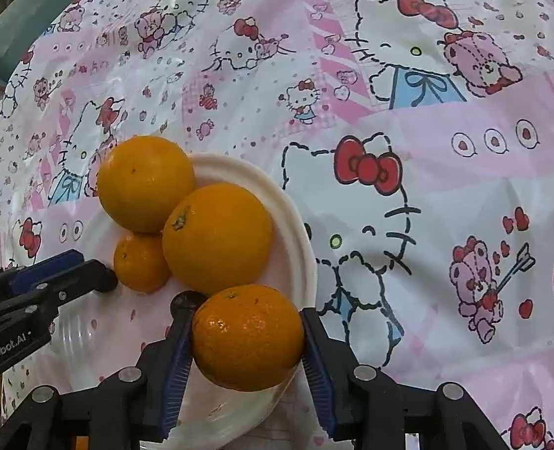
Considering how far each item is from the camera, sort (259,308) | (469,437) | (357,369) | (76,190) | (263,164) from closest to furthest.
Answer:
(469,437)
(357,369)
(259,308)
(263,164)
(76,190)

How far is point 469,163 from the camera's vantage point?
138mm

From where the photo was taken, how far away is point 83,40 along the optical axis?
342 mm

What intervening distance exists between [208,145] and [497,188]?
19.3 cm

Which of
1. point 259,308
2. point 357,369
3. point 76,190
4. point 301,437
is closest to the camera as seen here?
point 357,369

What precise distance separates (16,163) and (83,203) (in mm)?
238

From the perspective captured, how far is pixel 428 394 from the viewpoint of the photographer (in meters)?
0.070

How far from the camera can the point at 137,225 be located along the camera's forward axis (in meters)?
0.173

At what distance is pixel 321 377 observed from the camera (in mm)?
78

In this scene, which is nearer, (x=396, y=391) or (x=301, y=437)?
(x=396, y=391)

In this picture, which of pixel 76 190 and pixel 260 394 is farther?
pixel 76 190

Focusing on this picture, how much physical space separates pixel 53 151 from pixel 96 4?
0.301 m

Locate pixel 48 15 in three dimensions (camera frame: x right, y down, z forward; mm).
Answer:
(-430, -430, 360)

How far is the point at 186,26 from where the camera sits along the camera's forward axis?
0.282 metres

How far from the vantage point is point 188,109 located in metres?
0.222

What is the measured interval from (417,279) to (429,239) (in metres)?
0.020

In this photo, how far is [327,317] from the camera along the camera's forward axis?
0.150 meters

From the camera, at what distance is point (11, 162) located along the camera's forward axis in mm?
321

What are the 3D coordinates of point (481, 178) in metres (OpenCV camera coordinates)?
(0.109, -0.026, 0.133)

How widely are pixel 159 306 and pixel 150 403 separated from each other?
0.142 metres

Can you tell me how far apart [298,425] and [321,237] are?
100mm

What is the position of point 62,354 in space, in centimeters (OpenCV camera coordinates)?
(-18.4, 11.2, 19.8)

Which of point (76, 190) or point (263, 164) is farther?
point (76, 190)
